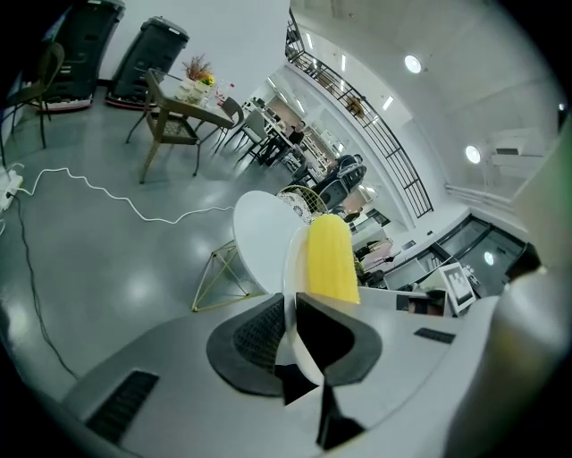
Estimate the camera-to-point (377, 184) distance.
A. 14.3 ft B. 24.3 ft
A.
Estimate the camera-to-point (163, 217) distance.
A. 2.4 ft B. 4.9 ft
A.
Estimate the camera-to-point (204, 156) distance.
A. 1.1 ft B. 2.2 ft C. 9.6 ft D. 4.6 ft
D.
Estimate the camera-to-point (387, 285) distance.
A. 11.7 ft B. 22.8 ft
A.
